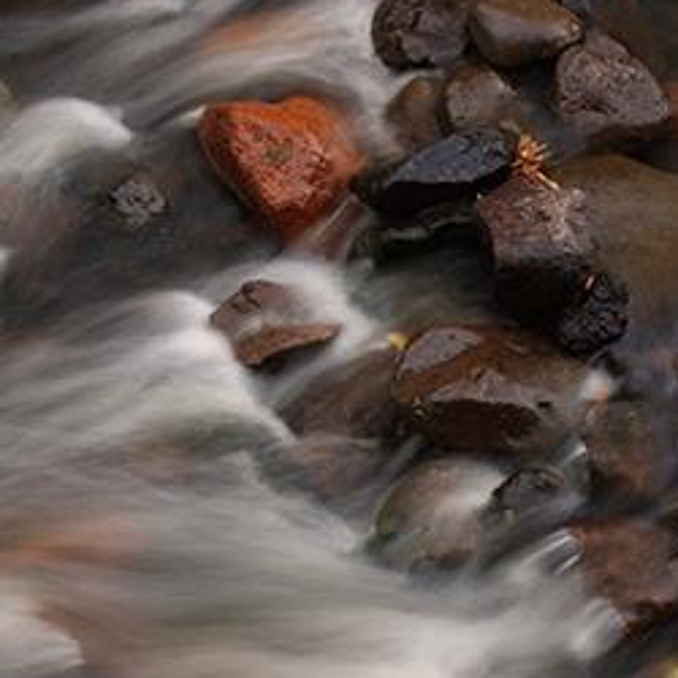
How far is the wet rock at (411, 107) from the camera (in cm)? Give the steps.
Edge pixels: (414, 75), (414, 150)
Real size ~ 32.8 cm
Apparent size = 150 - 75 = 75 px
Focal length ~ 1450 px
Distance = focal length * real size / apparent size = 1450 * 32.8 / 75 = 634.1 cm
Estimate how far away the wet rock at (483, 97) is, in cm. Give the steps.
Edge pixels: (440, 96), (517, 96)
Real size ~ 33.2 cm
Apparent size = 517 - 440 = 77 px
Distance = focal length * real size / apparent size = 1450 * 33.2 / 77 = 625.2 cm
